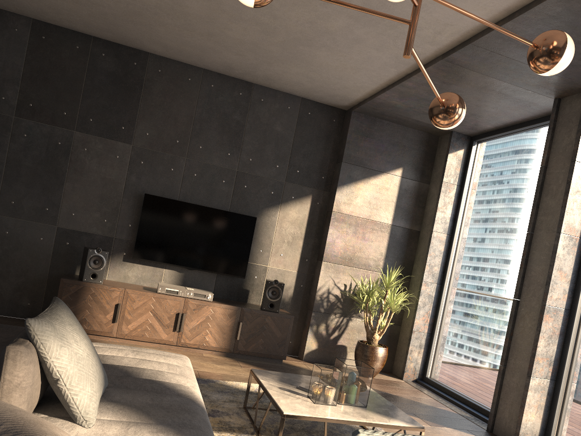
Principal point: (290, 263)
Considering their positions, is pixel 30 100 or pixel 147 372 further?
pixel 30 100

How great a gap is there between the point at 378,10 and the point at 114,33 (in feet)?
9.36

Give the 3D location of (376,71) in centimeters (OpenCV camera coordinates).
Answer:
(81, -181, 472)

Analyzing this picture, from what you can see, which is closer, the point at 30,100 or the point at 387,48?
the point at 387,48

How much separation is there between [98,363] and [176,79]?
410cm

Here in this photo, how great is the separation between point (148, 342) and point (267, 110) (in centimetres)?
293

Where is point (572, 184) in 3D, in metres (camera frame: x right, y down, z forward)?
(2.30, -0.65, 4.09)

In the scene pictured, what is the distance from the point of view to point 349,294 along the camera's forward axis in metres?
5.82

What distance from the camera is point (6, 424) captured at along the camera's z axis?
1163mm

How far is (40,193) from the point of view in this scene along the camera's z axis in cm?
522

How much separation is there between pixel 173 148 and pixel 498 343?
3.98 meters

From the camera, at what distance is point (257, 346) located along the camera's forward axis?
5438mm

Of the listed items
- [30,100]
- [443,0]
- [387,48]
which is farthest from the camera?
[30,100]

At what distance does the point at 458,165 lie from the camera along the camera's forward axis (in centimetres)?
595

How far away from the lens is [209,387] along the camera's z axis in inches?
160

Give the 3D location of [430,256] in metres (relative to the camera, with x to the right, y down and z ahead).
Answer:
(1.66, -0.09, 5.94)

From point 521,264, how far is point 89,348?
3707 millimetres

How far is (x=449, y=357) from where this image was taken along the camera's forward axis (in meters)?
5.66

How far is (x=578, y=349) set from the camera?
4.08 meters

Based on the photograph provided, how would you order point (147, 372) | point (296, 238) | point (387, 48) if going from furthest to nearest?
point (296, 238), point (387, 48), point (147, 372)

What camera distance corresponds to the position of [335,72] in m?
4.97

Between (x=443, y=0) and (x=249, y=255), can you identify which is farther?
(x=249, y=255)

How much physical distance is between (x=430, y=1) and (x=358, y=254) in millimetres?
3144
